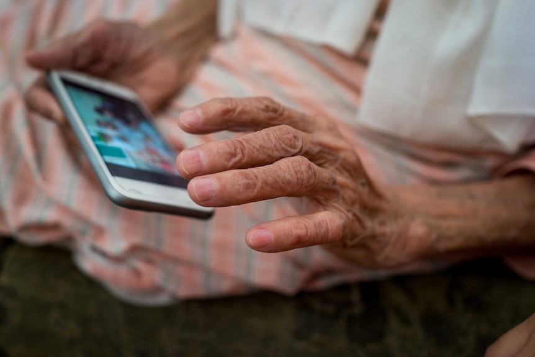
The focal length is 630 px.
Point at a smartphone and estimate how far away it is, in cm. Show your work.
Location: (124, 145)
Edge pixels: (62, 71), (197, 217)
Size in pixels = sqrt((197 - 62)**2 + (217 - 71)**2) = 199 px
True size ~ 13.0 cm
Depth = focal length * true size / size in pixels = 630 * 13.0 / 199 = 41.2 cm
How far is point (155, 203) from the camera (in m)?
0.363
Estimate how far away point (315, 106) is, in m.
0.484
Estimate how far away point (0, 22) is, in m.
0.534
